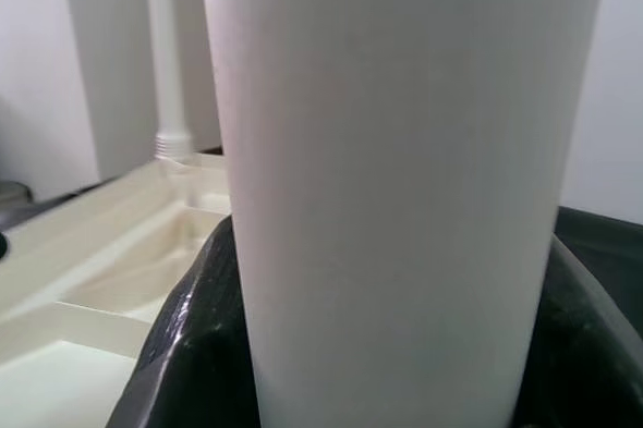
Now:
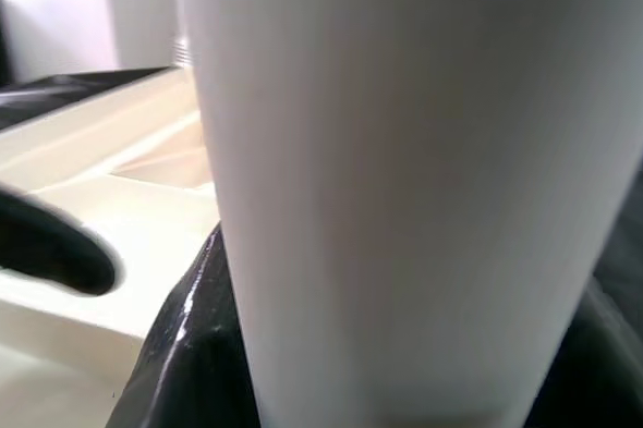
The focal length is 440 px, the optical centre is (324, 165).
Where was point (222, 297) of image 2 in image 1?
on the gripper
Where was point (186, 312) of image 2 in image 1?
on the gripper
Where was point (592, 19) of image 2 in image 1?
out of view
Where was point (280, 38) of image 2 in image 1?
out of view
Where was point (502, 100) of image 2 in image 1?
out of view
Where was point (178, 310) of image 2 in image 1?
on the gripper
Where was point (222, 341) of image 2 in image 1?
on the gripper
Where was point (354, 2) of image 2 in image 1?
out of view
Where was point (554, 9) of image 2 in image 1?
out of view
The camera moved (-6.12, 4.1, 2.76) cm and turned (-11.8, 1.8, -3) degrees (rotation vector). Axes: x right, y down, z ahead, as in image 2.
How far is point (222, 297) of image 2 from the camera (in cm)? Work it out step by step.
Same point in image 1: it moves with the camera, so can't triangulate
Depth by eye ≈ 6.2 cm
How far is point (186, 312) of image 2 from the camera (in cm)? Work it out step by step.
Same point in image 1: it moves with the camera, so can't triangulate
Depth by eye ≈ 6.1 cm
